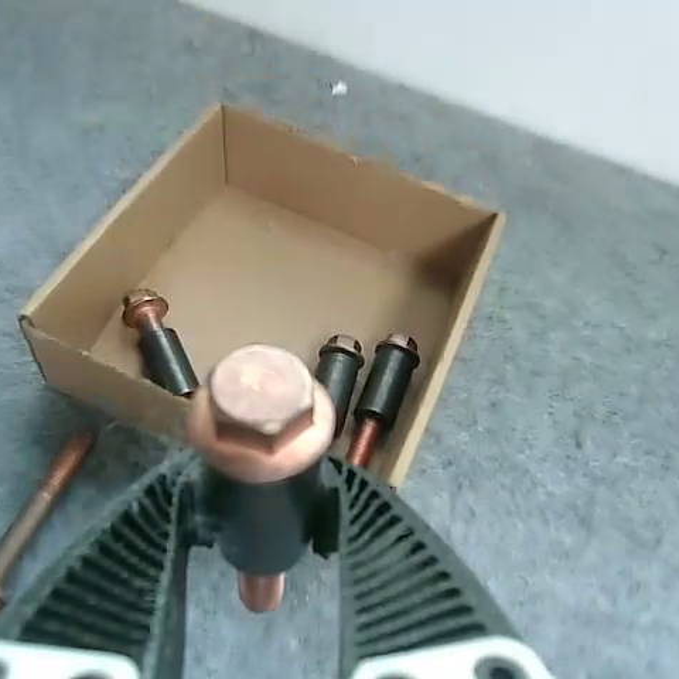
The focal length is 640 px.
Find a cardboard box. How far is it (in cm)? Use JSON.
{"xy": [277, 239], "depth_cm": 33.6}
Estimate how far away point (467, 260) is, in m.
0.323
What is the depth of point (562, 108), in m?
0.402
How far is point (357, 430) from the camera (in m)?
0.272
